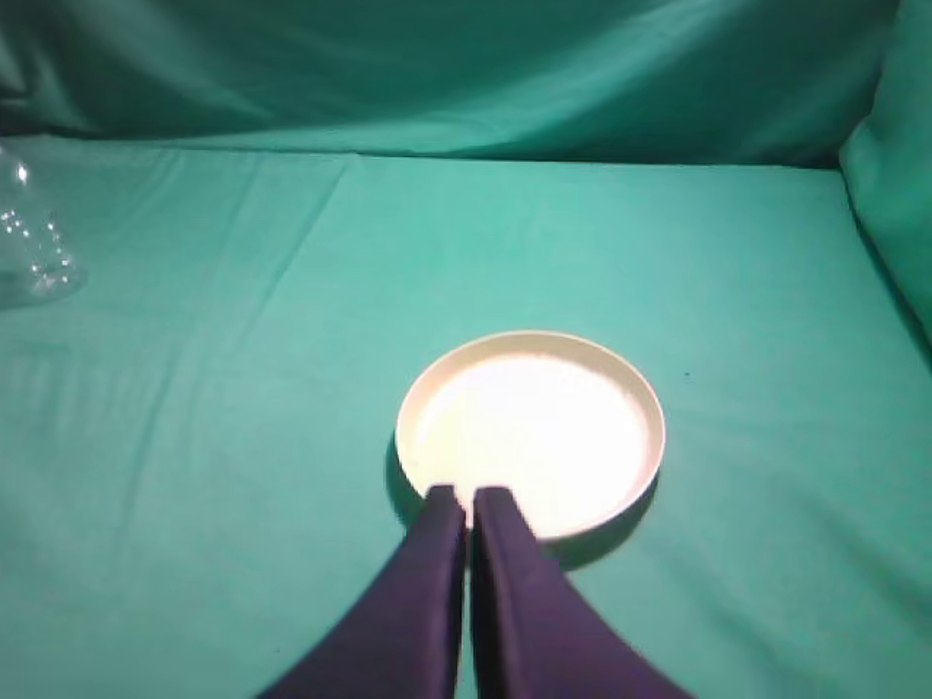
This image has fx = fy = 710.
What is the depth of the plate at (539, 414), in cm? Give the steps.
Physical span: about 18.4 cm
Opposite edges: (403, 401), (658, 461)
Apparent span = sqrt((658 - 403)^2 + (461 - 401)^2) = 262 px
Distance from the camera = focal length * physical span / apparent span = 710 * 18.4 / 262 = 49.9 cm
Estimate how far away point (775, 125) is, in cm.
74.2
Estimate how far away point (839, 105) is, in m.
0.712
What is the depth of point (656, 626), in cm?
40.7
